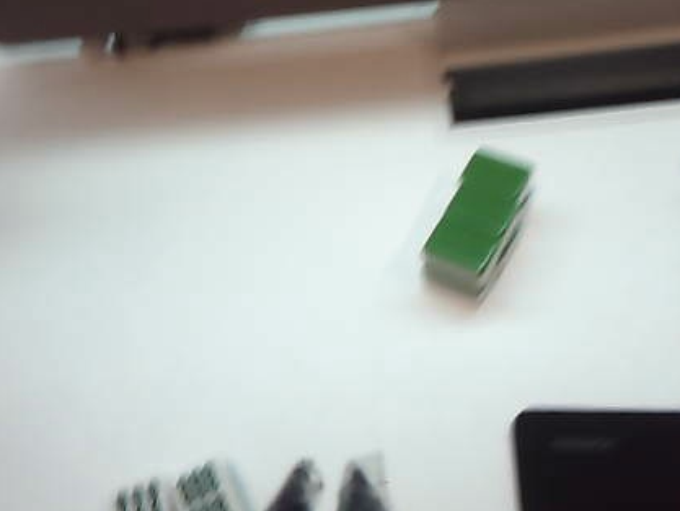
Ranking the spot at pixel (x=207, y=219) and the spot at pixel (x=268, y=446) by distance from the camera, which comes out farther? the spot at pixel (x=207, y=219)
Along the viewing direction, how far away is the spot at pixel (x=193, y=364)? Round it. Say it as you would aloud. fifty-three centimetres
What's the distance to the spot at pixel (x=346, y=217) from the camera position? Round it. Say it as you would aloud. fifty-seven centimetres
Need the farther of the spot at pixel (x=129, y=20) and the spot at pixel (x=279, y=338) from the camera. the spot at pixel (x=129, y=20)
quick q: the spot at pixel (x=110, y=159) under 40 centimetres from the cam? Yes or no? no
